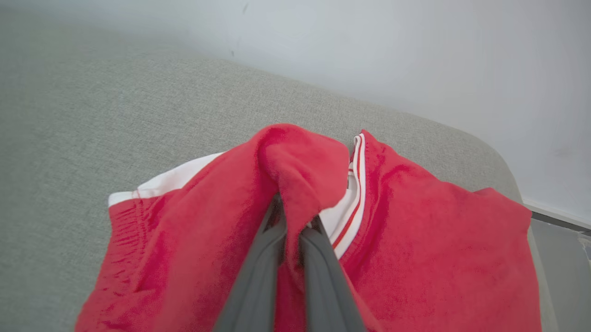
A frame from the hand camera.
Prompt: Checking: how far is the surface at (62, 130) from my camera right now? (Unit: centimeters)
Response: Somewhere near 19.2 centimeters.

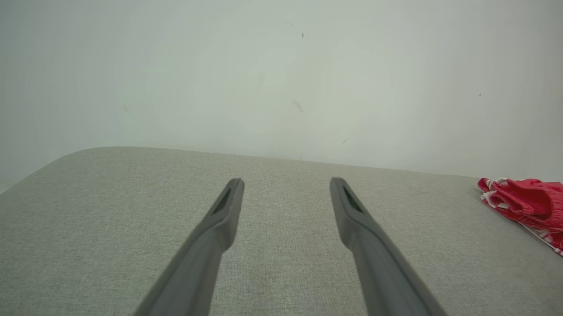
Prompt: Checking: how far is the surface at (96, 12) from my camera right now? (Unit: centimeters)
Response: Somewhere near 42.4 centimeters.

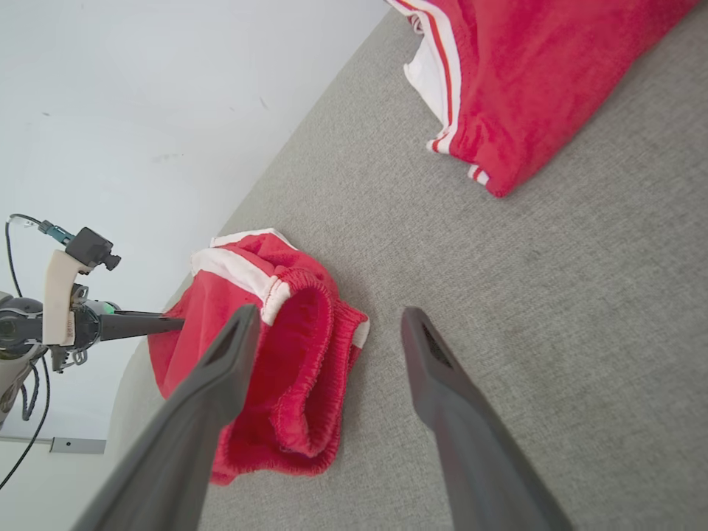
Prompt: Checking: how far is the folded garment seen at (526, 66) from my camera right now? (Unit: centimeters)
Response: Somewhere near 15.2 centimeters.

